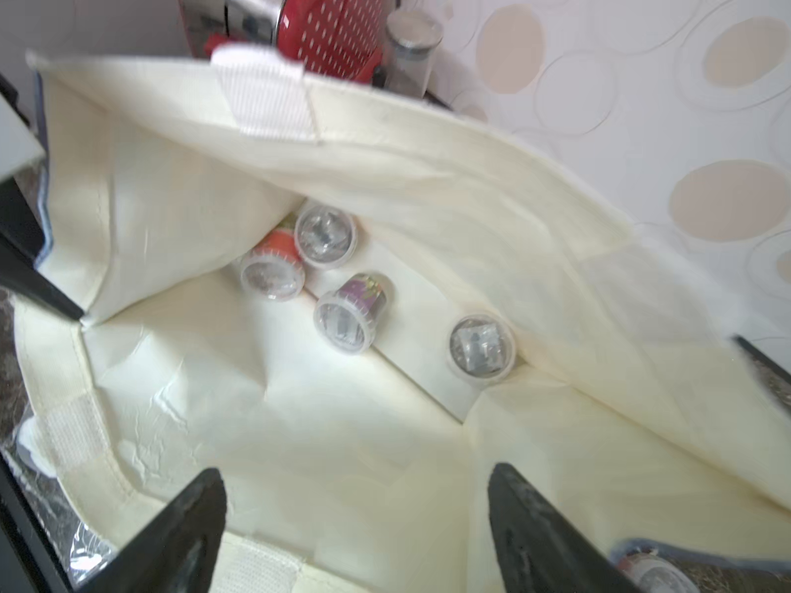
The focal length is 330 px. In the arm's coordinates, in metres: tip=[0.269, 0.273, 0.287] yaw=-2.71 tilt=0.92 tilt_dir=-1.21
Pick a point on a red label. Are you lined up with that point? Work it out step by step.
Red label: at (282, 243)
Spot straight below the gripper: (329, 475)
Gap right in the picture ≈ -0.063 m
Gap up in the picture ≈ 0.208 m
Picture right, in the arm's axes = (cos(yaw), sin(yaw)) = (cos(-2.71), sin(-2.71)) = (-0.908, -0.418)
Picture up, in the arm's axes = (-sin(yaw), cos(yaw)) = (0.418, -0.908)
Move = gap right · picture right + gap up · picture up = -0.063 · (-0.908, -0.418) + 0.208 · (0.418, -0.908) = (0.144, -0.163) m
Target = tip + move = (0.269, 0.273) + (0.144, -0.163) = (0.413, 0.110) m
Distance to move = √(0.144² + (-0.163)²) = 0.217 m
Lined up (within 0.02 m)? 0.217 ≥ 0.02, so no
